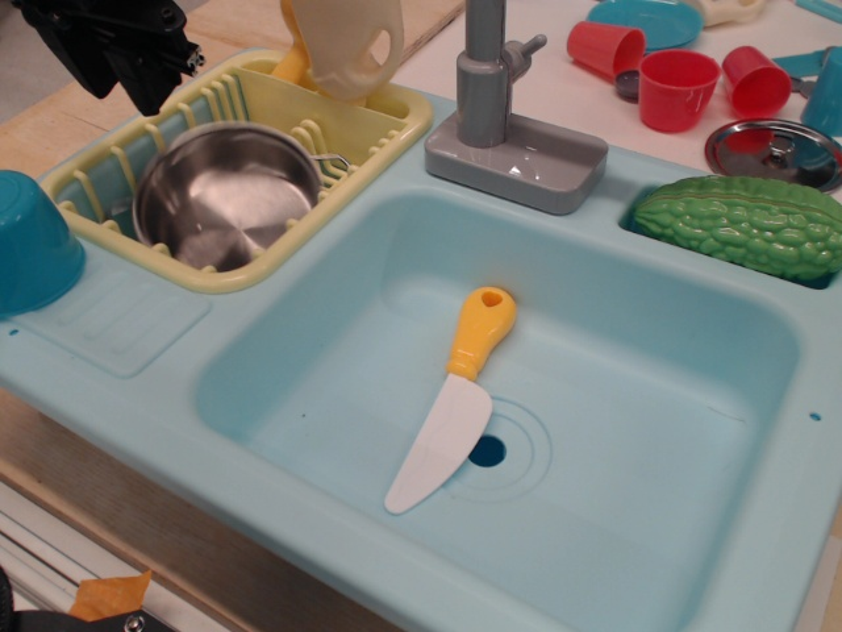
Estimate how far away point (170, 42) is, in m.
0.34
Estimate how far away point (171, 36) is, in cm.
33.0
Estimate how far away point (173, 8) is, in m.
0.33
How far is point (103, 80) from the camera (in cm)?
39.0
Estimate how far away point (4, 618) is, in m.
0.27
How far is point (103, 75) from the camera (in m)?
0.39
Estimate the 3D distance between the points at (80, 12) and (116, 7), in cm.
1.5
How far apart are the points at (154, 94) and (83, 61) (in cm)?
4.1
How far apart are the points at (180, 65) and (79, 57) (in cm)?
6.3
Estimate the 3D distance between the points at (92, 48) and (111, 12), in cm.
5.5
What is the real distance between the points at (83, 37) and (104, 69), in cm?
2.2
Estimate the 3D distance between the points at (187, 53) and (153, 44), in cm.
1.7
